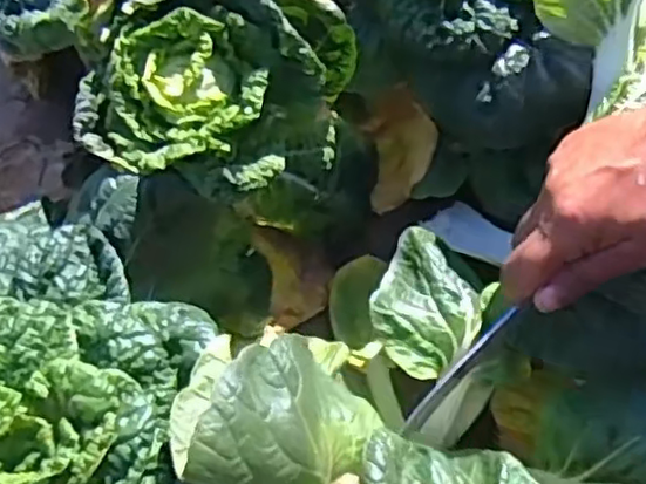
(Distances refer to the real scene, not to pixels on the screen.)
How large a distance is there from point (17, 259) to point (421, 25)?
25.3 centimetres

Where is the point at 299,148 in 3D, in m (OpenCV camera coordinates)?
(-0.014, -0.056, 0.454)

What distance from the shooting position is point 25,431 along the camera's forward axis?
0.35 meters

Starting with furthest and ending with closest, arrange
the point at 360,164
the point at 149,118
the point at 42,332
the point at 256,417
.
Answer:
the point at 360,164 > the point at 149,118 > the point at 42,332 > the point at 256,417

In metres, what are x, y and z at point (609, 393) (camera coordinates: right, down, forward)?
(0.148, 0.078, 0.400)

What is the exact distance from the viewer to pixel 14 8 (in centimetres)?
44.5

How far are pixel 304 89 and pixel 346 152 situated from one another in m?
0.06

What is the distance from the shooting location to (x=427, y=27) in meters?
0.42

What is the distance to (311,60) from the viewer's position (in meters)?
0.40

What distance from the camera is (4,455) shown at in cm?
35.3

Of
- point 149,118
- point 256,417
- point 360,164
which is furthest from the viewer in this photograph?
point 360,164

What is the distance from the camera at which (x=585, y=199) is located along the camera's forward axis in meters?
0.35

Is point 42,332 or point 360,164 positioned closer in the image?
point 42,332

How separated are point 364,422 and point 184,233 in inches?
6.32

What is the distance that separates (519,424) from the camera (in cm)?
46.2

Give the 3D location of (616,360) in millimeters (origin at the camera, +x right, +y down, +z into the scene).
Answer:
(151, 61, 397)

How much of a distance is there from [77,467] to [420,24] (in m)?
0.29

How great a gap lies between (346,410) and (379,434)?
0.063 feet

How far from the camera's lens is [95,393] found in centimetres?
34.4

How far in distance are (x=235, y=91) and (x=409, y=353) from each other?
0.17 meters

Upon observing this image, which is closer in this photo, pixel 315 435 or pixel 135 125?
pixel 315 435

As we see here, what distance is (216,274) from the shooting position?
0.46 metres

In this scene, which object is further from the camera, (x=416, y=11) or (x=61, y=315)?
(x=416, y=11)
